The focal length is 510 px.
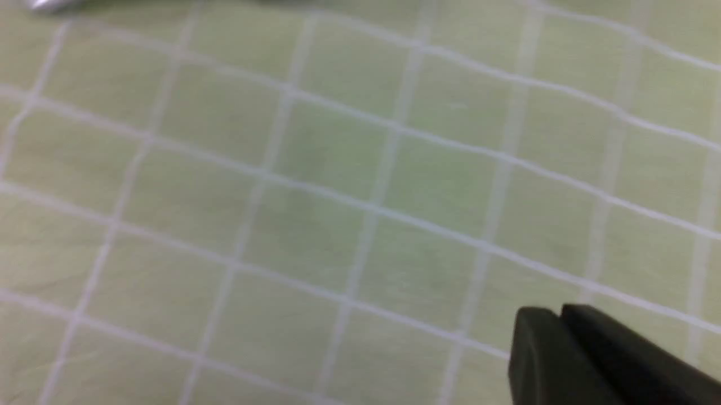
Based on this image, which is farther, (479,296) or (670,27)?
(670,27)

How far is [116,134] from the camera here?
0.696 feet

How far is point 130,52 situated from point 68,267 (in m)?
0.094

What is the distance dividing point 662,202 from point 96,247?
239 mm

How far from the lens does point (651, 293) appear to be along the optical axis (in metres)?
0.218

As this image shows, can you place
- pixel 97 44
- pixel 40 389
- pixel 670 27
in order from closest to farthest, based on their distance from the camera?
pixel 40 389, pixel 97 44, pixel 670 27

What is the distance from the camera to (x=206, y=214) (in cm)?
20.8

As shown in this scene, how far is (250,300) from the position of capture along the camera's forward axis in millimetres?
203

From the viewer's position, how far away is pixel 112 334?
0.196 meters

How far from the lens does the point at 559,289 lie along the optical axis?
0.705 ft

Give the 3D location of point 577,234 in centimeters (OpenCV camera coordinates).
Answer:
(8.9, 1.0, 22.1)

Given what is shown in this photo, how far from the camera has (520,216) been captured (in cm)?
22.0

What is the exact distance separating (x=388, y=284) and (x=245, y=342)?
6.1 centimetres

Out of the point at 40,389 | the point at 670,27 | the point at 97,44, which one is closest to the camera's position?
the point at 40,389

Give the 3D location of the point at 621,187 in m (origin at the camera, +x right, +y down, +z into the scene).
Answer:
(0.111, -0.011, 0.227)

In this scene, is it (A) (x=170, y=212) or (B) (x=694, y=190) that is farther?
(B) (x=694, y=190)

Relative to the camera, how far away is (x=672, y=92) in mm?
240

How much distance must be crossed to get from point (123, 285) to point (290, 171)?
0.260 ft

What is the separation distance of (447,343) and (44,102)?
0.194m

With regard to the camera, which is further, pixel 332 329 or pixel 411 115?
pixel 411 115

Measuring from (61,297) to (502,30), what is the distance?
21.9 centimetres

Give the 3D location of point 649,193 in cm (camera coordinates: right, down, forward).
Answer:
(12.3, -0.8, 22.8)

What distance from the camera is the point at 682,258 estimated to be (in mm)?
222
